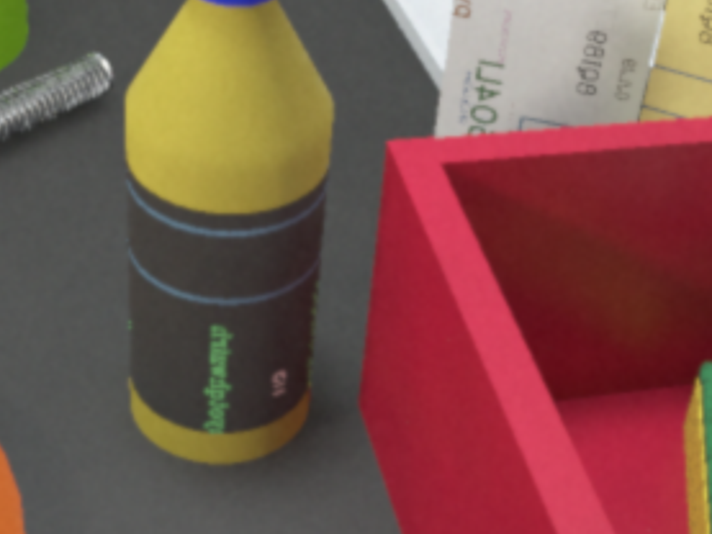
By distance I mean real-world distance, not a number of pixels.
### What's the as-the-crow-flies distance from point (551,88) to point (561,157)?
17.0 cm.

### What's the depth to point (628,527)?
53.3 cm.

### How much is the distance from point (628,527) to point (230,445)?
14.1 cm.

